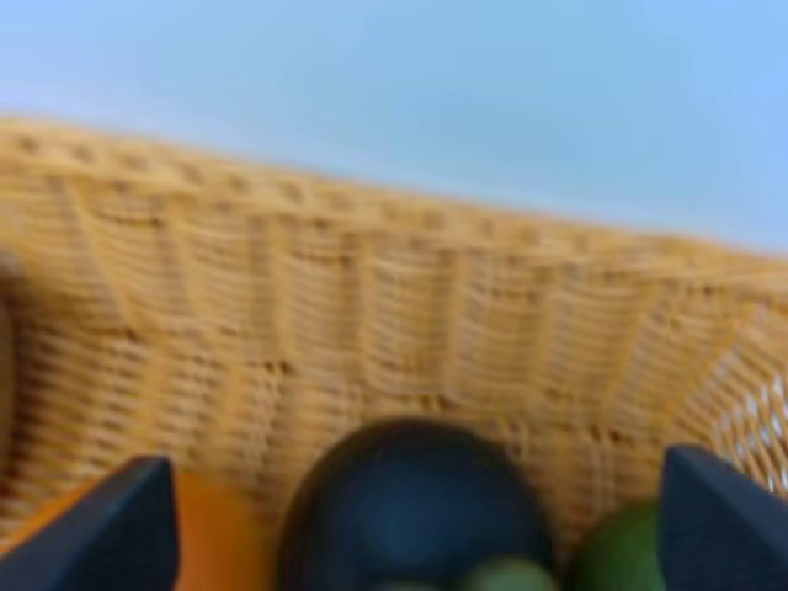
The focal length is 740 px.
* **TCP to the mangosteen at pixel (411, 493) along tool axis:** 39 millimeters
